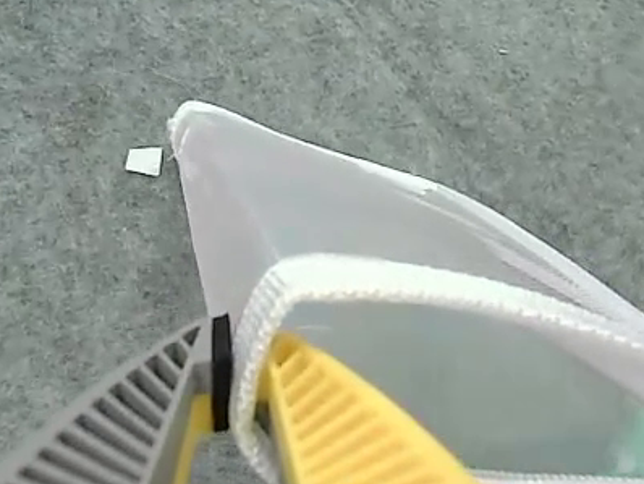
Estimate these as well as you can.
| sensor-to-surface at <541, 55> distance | 36.9 centimeters. |
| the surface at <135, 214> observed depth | 30.3 centimeters. |
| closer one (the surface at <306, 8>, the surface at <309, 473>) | The surface at <309, 473>. |
